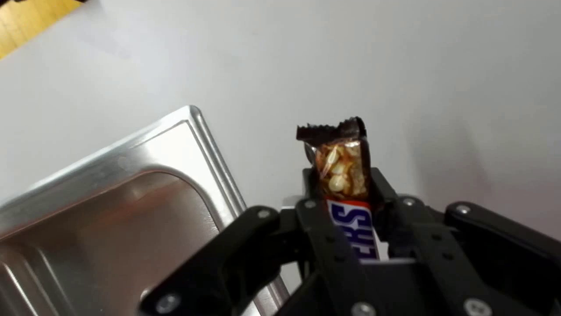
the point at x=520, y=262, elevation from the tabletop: 142 millimeters
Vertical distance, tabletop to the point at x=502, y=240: 138 millimeters
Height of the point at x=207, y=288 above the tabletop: 176 millimeters
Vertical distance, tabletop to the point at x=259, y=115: 0 millimeters
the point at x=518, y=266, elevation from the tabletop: 142 millimeters
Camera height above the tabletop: 246 millimeters
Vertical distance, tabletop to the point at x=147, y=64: 0 millimeters
